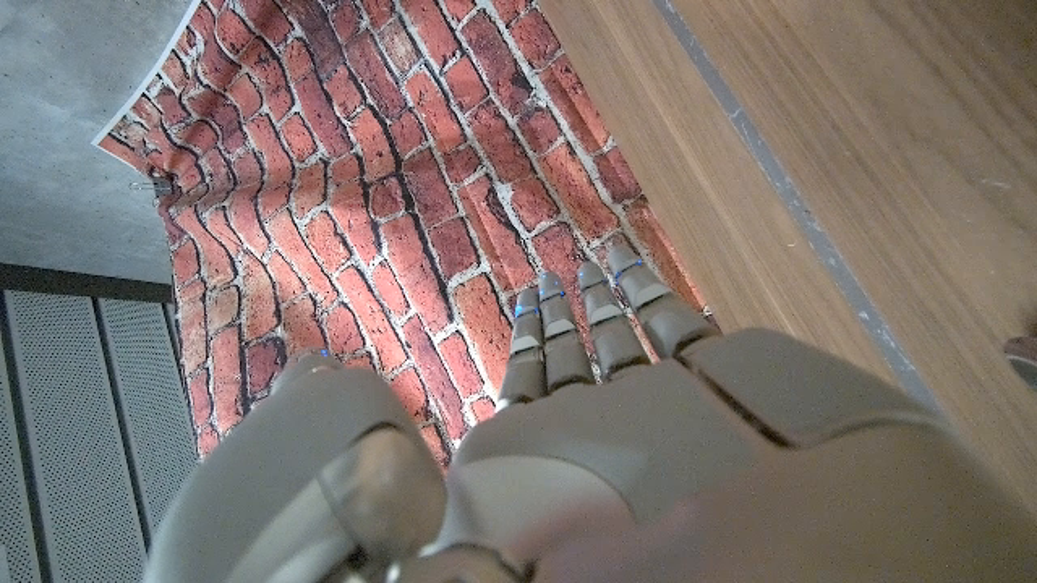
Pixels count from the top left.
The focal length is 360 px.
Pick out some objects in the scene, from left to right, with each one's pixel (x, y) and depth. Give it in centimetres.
gray perforated panel: [154, 407]; 121.2 cm
red brick-print sheet: [378, 187]; 62.3 cm

